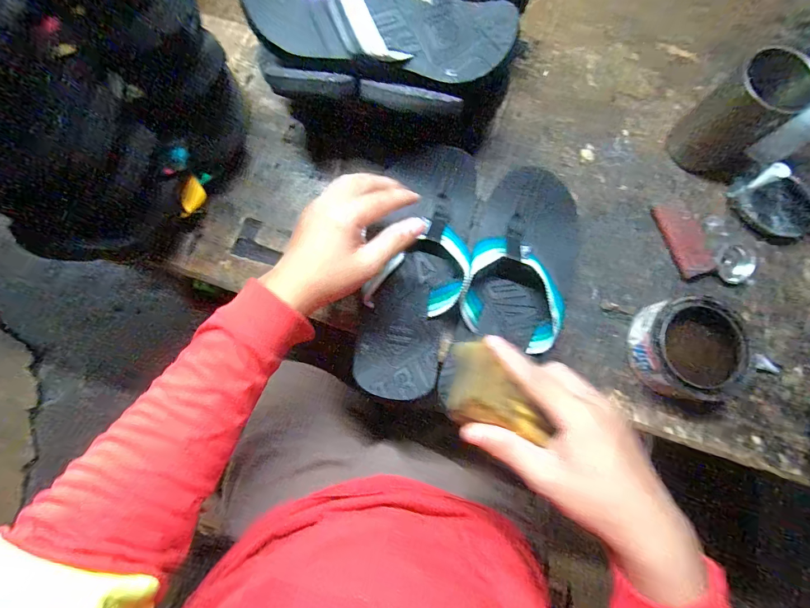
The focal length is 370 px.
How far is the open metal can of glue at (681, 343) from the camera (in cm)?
38.7
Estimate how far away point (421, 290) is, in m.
0.37
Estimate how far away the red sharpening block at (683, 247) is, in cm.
42.5
